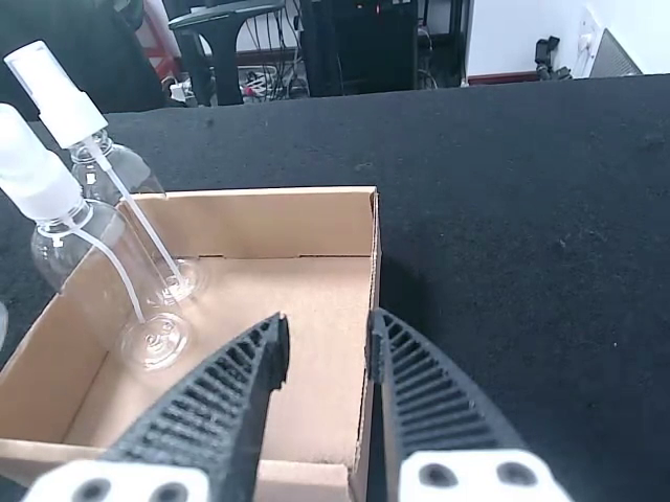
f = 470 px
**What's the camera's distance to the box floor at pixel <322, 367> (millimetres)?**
284 mm.

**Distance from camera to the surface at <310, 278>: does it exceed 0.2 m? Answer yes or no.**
Yes.

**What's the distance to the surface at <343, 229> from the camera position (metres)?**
0.317 m.

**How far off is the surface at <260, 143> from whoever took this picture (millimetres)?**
455 mm.

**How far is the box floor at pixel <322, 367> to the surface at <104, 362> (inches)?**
5.6 in.

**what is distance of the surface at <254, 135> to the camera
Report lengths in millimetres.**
467 mm.

